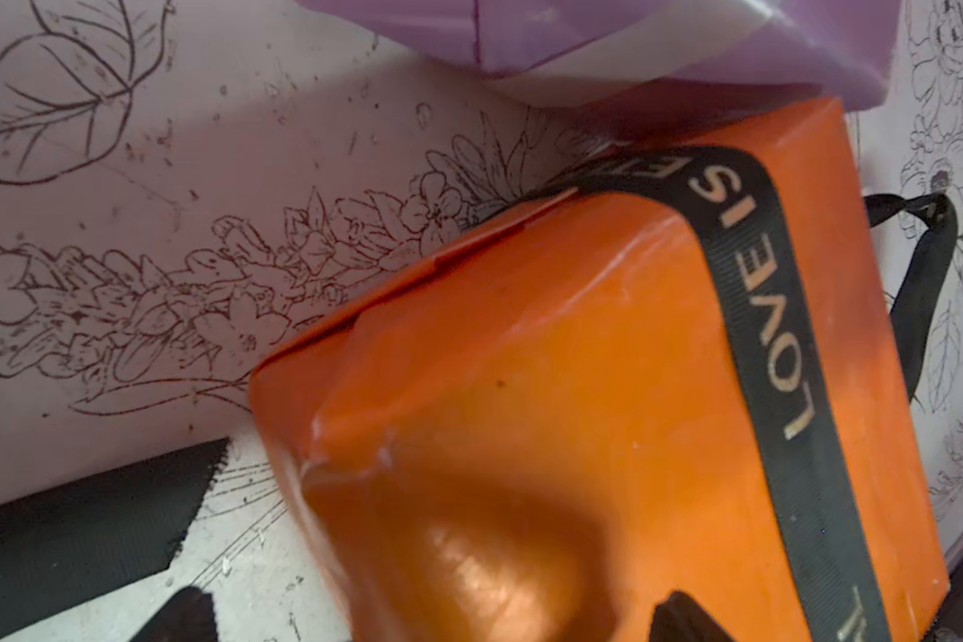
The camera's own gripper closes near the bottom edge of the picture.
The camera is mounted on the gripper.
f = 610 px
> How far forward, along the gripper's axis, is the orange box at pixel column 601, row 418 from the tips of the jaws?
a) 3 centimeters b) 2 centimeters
b
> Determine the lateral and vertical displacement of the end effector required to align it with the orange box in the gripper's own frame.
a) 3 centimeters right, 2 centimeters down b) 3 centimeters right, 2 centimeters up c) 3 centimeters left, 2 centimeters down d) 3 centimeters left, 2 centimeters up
b
